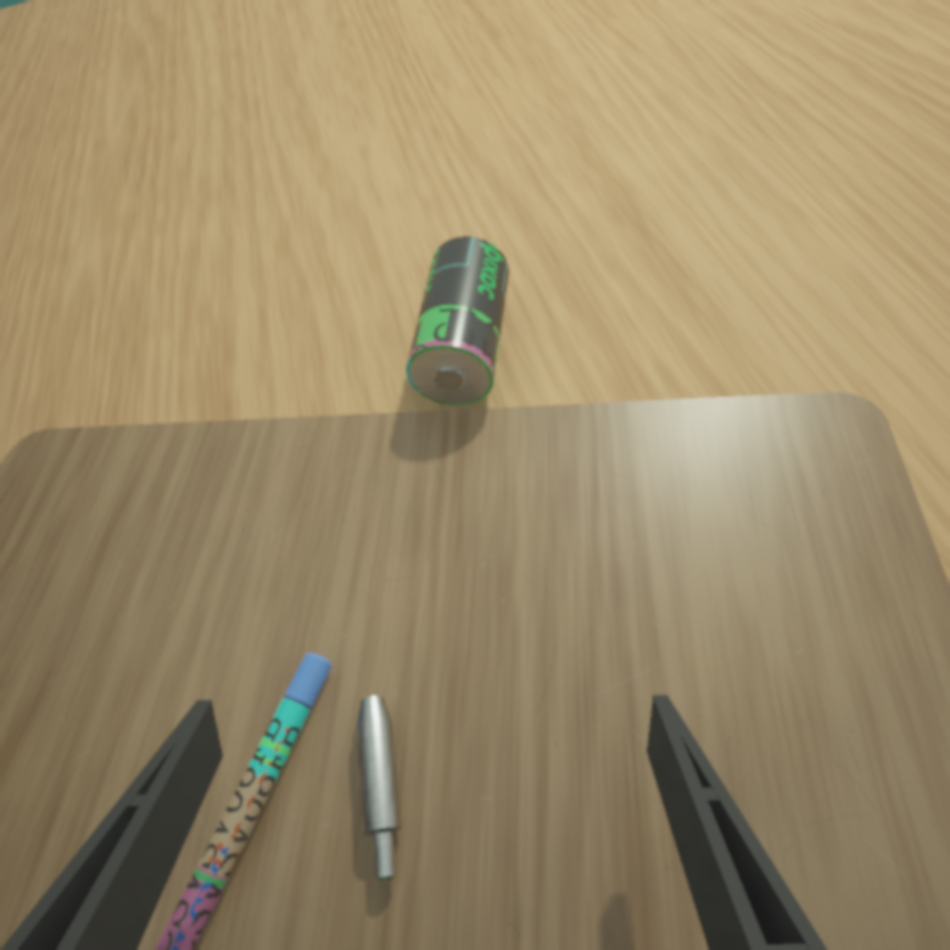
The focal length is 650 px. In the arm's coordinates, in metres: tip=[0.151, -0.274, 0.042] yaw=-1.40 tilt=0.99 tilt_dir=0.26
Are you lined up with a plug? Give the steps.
Plug: pixel (379, 784)
Spot straight below the gripper: (461, 760)
Gap right in the picture: about -0.020 m
Gap up in the picture: about -0.007 m
Picture right, in the arm's axes = (cos(yaw), sin(yaw)) = (cos(-1.40), sin(-1.40)) = (0.170, -0.985)
Picture up, in the arm's axes = (-sin(yaw), cos(yaw)) = (0.985, 0.170)
Move = gap right * picture right + gap up * picture up = -0.020 * (0.170, -0.985) + (-0.007) * (0.985, 0.170) = (-0.010, 0.019) m
Target = tip + move = (0.151, -0.274) + (-0.010, 0.019) = (0.141, -0.255) m
Length of the move = sqrt((-0.010)^2 + 0.019^2) = 0.021 m
Lined up (within 0.02 m)? 0.021 >= 0.02, so no
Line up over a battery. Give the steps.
Battery: pixel (460, 323)
Spot straight below the gripper: (461, 760)
Gap right in the picture: about 0.005 m
Gap up in the picture: about 0.139 m
Picture right, in the arm's axes = (cos(yaw), sin(yaw)) = (cos(-1.40), sin(-1.40)) = (0.170, -0.985)
Picture up, in the arm's axes = (-sin(yaw), cos(yaw)) = (0.985, 0.170)
Move = gap right * picture right + gap up * picture up = 0.005 * (0.170, -0.985) + 0.139 * (0.985, 0.170) = (0.138, 0.019) m
Target = tip + move = (0.151, -0.274) + (0.138, 0.019) = (0.289, -0.255) m
Length of the move = sqrt(0.138^2 + 0.019^2) = 0.139 m
Lined up to begin with (within 0.02 m)? 0.139 >= 0.02, so no
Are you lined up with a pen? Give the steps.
Pen: pixel (245, 808)
Spot straight below the gripper: (461, 760)
Gap right in the picture: about -0.057 m
Gap up in the picture: about -0.012 m
Picture right, in the arm's axes = (cos(yaw), sin(yaw)) = (cos(-1.40), sin(-1.40)) = (0.170, -0.985)
Picture up, in the arm's axes = (-sin(yaw), cos(yaw)) = (0.985, 0.170)
Move = gap right * picture right + gap up * picture up = -0.057 * (0.170, -0.985) + (-0.012) * (0.985, 0.170) = (-0.022, 0.054) m
Target = tip + move = (0.151, -0.274) + (-0.022, 0.054) = (0.129, -0.220) m
Length of the move = sqrt((-0.022)^2 + 0.054^2) = 0.058 m
Lined up (within 0.02 m)? 0.058 >= 0.02, so no
